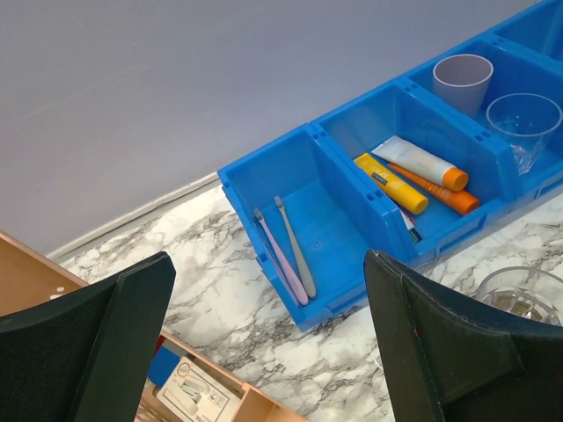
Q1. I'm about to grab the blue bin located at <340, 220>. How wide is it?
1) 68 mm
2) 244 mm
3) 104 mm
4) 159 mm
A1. 4

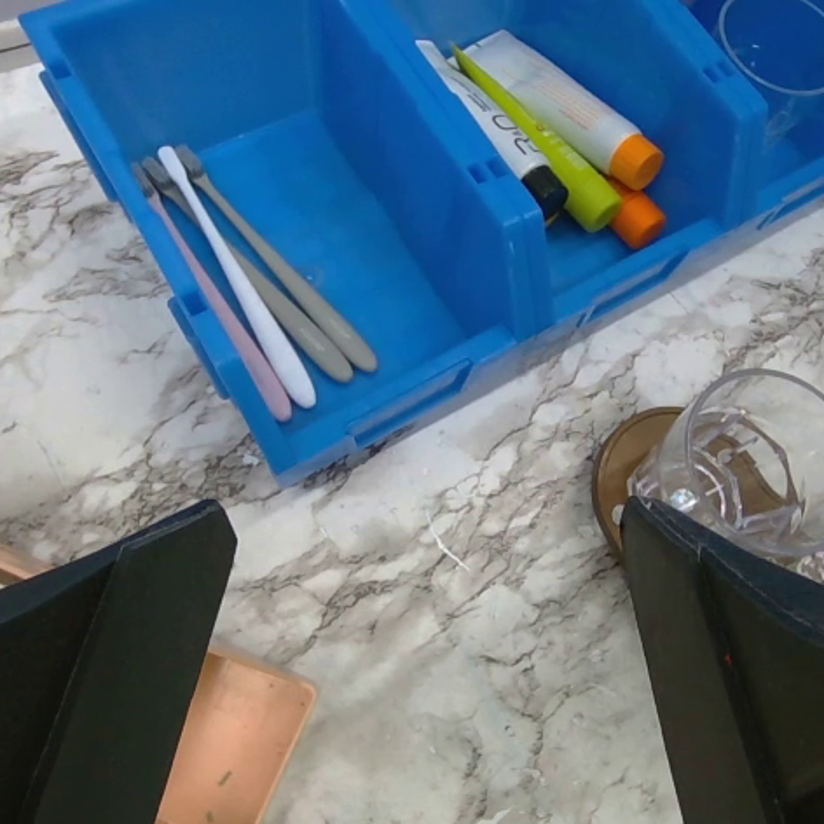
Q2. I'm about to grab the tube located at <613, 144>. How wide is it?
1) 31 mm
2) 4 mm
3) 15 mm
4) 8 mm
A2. 1

